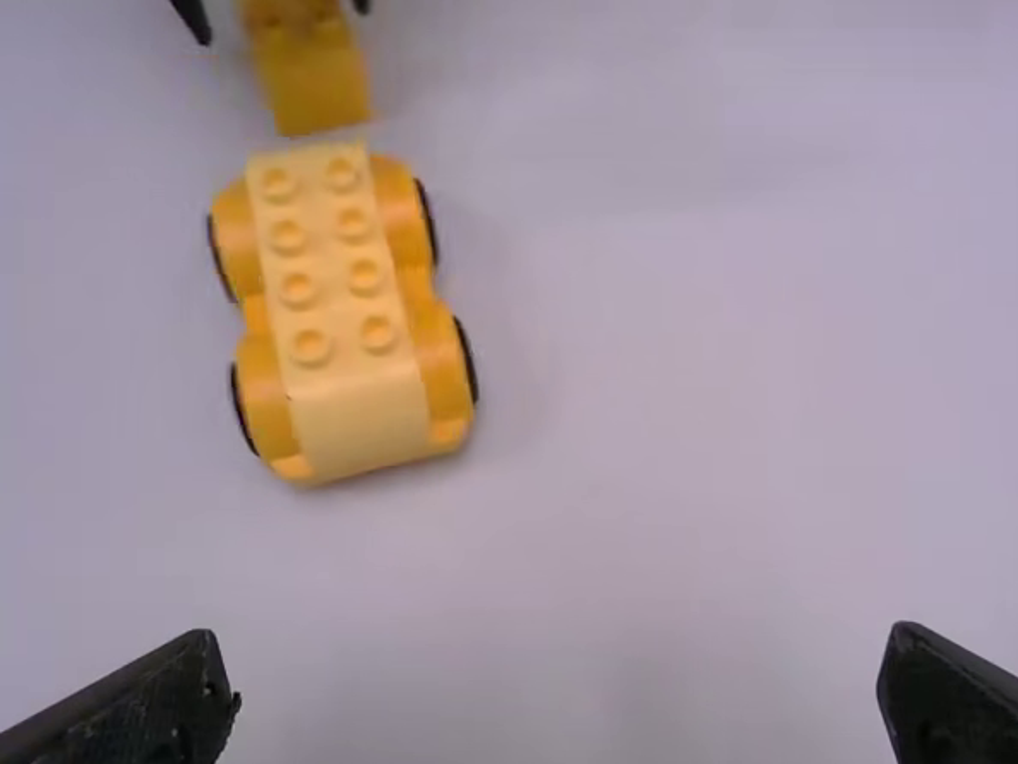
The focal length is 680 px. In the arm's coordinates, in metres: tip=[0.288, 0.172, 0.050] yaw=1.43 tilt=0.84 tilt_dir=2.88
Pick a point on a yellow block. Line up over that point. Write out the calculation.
Yellow block: pixel (316, 88)
Spot straight below the gripper: (510, 675)
Offset right in the image ≈ -0.068 m
Offset up in the image ≈ 0.177 m
Image right, in the arm's axes = (cos(yaw), sin(yaw)) = (cos(1.43), sin(1.43)) = (0.140, 0.990)
Image up, in the arm's axes = (-sin(yaw), cos(yaw)) = (-0.990, 0.140)
Move = offset right × image right + offset up × image up = -0.068 × (0.140, 0.990) + 0.177 × (-0.990, 0.140) = (-0.185, -0.043) m
New position = tip + move = (0.288, 0.172) + (-0.185, -0.043) = (0.103, 0.129) m
Length of the move = √((-0.185)² + (-0.043)²) = 0.190 m
Already lined up (within 0.02 m)? 0.190 ≥ 0.02, so no
